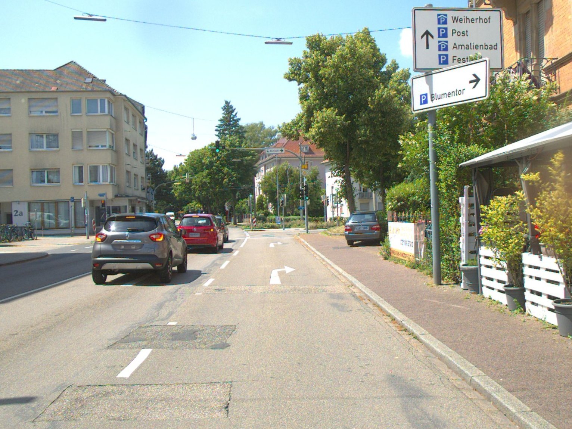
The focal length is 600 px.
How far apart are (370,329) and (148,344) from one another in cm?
293

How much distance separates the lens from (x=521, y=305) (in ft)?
27.4

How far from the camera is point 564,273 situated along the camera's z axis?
697cm

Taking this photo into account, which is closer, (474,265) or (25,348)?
(25,348)

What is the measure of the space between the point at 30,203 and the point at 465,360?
5380 centimetres

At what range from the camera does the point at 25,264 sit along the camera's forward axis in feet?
72.5

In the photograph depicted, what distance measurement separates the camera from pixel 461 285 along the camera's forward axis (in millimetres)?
11486

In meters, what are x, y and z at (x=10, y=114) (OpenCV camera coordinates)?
(-24.36, -8.41, 54.42)

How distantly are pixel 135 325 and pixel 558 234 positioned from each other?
5.71 m

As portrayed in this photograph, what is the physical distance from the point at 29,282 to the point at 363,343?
35.8 ft

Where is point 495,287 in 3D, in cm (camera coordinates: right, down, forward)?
(340, 113, 964)

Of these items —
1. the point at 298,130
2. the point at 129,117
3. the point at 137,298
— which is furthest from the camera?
the point at 129,117

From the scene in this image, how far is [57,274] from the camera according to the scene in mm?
17256

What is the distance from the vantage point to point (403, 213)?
2674 centimetres

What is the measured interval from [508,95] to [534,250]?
548 cm

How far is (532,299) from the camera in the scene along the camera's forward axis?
8.19 m

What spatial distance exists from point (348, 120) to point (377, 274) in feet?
74.1

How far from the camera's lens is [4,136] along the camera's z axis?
53.8 metres

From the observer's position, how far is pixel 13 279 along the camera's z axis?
54.4ft

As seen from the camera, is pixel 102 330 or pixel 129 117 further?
pixel 129 117

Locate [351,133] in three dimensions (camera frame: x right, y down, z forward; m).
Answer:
(4.08, -4.75, 37.09)

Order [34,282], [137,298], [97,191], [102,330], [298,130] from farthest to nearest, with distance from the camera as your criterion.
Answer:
1. [97,191]
2. [298,130]
3. [34,282]
4. [137,298]
5. [102,330]
